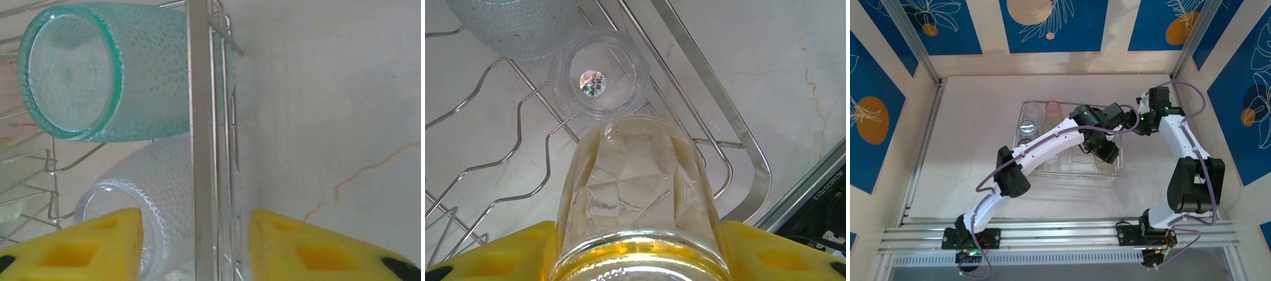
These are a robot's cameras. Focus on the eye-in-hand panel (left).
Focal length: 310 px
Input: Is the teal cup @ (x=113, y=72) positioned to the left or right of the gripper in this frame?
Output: left
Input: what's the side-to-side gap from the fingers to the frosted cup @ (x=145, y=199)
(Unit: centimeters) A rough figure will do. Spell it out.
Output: two centimetres left
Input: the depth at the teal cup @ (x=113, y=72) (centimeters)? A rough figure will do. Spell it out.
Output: eleven centimetres
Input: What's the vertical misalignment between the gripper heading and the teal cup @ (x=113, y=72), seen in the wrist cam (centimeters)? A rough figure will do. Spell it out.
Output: three centimetres up
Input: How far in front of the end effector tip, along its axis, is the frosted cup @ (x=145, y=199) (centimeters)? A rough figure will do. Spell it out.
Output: four centimetres
